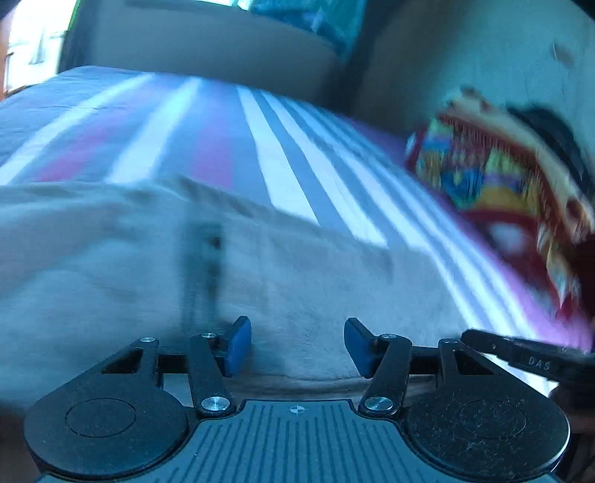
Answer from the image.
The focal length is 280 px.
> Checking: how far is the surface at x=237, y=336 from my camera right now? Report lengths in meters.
0.111 meters
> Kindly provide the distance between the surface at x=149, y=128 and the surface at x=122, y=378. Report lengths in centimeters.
45.2 centimeters
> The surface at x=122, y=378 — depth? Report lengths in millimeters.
62 millimeters
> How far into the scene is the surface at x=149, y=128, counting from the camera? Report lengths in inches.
15.0 inches
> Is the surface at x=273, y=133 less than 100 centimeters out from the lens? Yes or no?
yes
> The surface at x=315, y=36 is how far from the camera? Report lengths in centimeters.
138.2 centimeters
